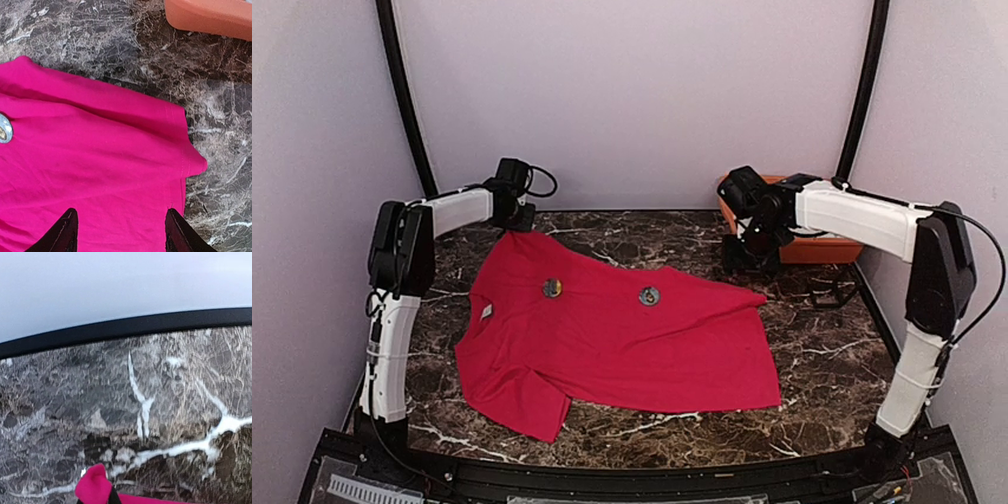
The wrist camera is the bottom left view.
Report the depth value at the spot at (42,327). Use inches.

8.6 inches

Tell me the distance between the back wall @ (87,283) and the spot at (3,421). Use inches.

5.9 inches

Now determine: the spot at (94,396) or the spot at (34,335), which is farther from the camera?

The spot at (34,335)

How much farther into the scene does the spot at (167,330) lie than the spot at (251,362) (inches)?

1.1 inches

Distance from the spot at (113,343) to the spot at (34,335) (inches)?

3.8 inches

How far does the camera sit from the back wall @ (87,283) (inches)?

6.6 inches

How far from the camera would you say the spot at (3,421) is (inches)?

6.9 inches

